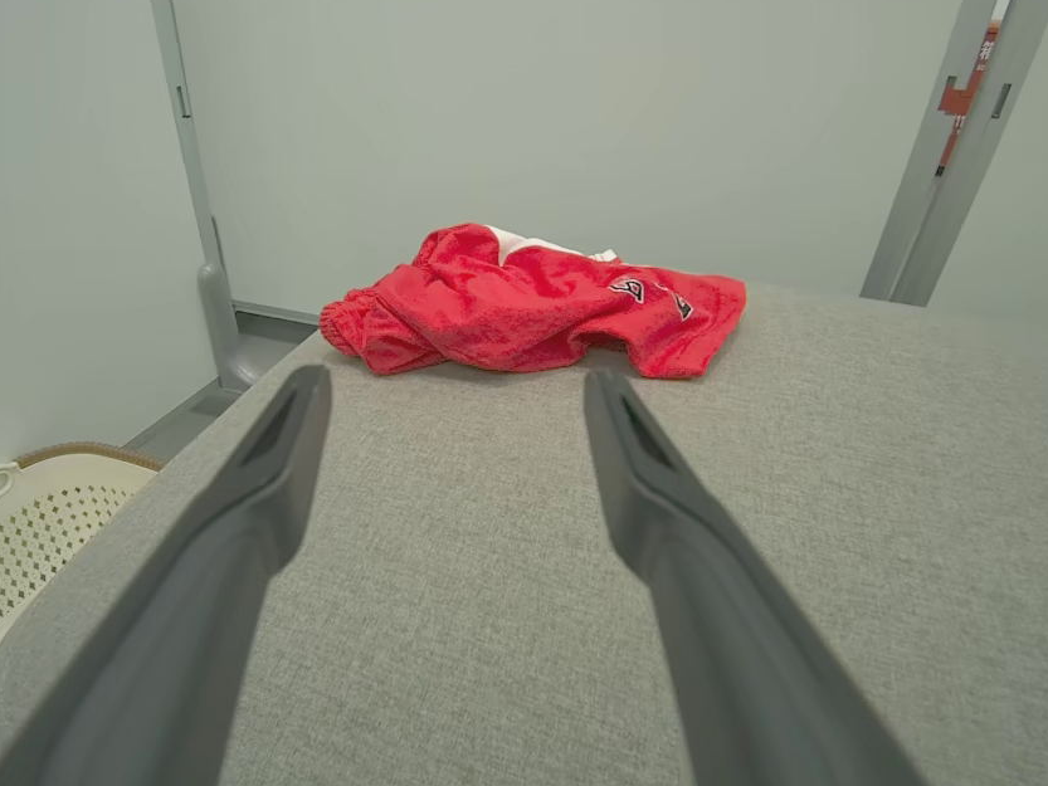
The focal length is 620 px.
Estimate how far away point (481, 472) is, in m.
0.296
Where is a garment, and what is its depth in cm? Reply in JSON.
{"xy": [502, 303], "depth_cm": 34.8}
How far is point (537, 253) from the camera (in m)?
0.435
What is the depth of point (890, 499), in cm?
27.0
